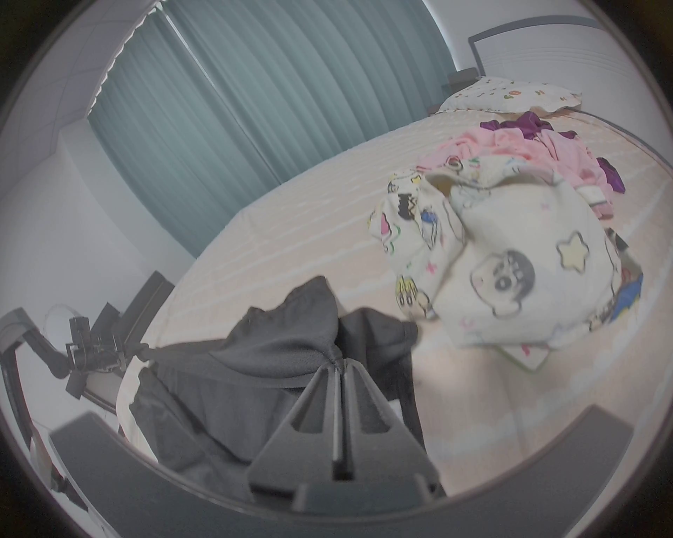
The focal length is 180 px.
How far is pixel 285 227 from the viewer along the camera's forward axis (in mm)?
451

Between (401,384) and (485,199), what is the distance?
14.2 cm

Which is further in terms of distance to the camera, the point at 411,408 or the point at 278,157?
the point at 278,157

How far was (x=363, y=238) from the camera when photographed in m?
0.261

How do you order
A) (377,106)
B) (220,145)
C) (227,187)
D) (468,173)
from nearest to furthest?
(468,173) → (377,106) → (220,145) → (227,187)

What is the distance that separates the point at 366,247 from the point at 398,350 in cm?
15.4

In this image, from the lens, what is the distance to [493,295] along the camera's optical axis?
0.084 m

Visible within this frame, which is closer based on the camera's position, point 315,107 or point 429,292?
point 429,292

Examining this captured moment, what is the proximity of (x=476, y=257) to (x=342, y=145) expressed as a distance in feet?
4.849

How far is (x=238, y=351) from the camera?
181mm

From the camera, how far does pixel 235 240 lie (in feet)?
2.117

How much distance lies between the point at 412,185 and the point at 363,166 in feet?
1.272

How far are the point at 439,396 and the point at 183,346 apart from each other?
41.6 cm

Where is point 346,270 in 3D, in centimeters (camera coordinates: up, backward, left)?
(-0.2, -23.0, -1.3)

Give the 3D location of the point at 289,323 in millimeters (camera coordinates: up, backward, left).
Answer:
(-58, -185, 49)

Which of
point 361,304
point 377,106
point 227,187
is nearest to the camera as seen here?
point 361,304

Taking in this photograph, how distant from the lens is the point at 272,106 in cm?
102.2

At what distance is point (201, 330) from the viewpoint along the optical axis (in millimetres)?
303

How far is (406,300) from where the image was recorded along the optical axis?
0.448 ft

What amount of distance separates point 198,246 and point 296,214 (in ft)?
7.334

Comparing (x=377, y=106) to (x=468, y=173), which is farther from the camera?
(x=377, y=106)

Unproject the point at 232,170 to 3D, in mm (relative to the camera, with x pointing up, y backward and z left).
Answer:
(882, -1364, 927)

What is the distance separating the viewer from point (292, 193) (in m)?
0.731
